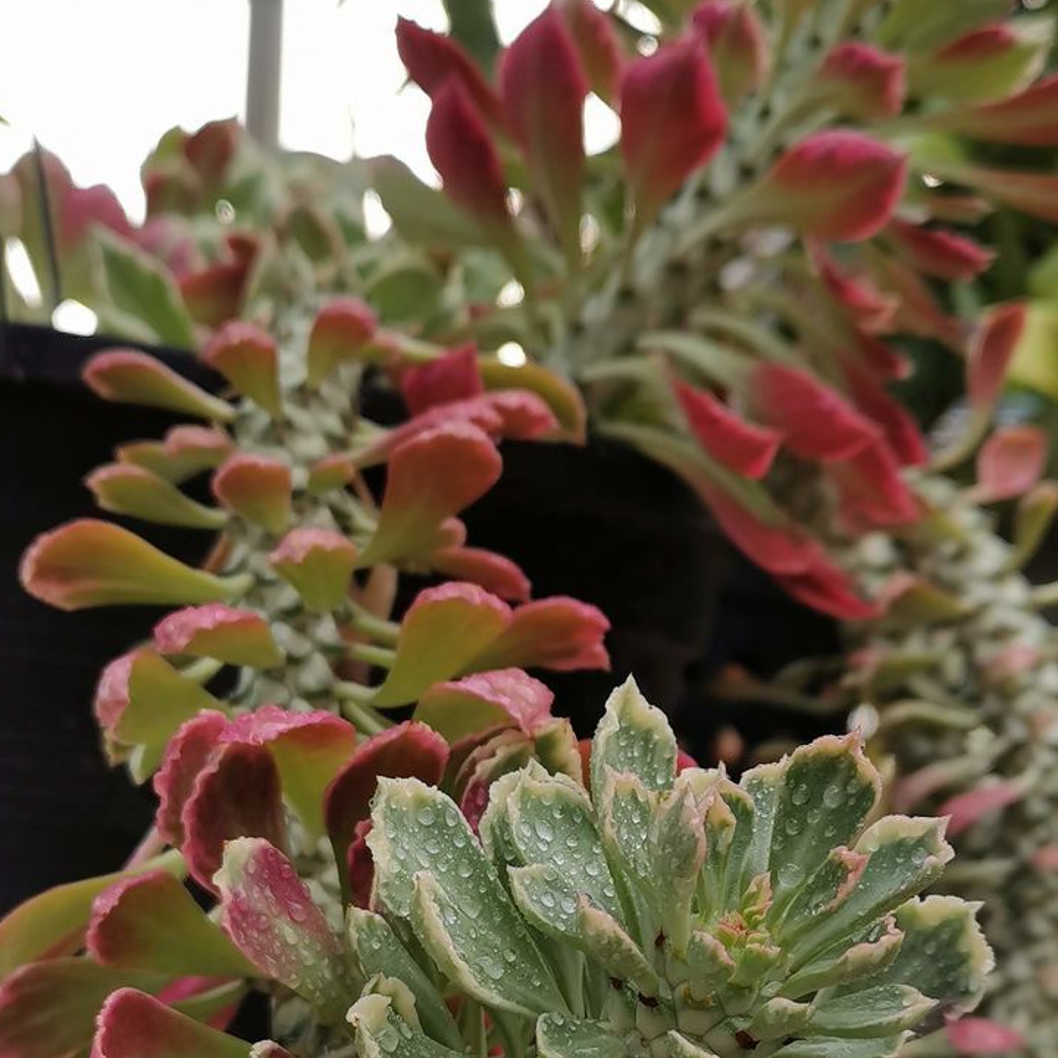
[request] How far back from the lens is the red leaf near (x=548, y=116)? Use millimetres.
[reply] Somewhere near 508 mm.
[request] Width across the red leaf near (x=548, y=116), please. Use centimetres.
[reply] It's about 1.5 cm across.
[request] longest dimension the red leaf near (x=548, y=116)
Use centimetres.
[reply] around 5.0 cm
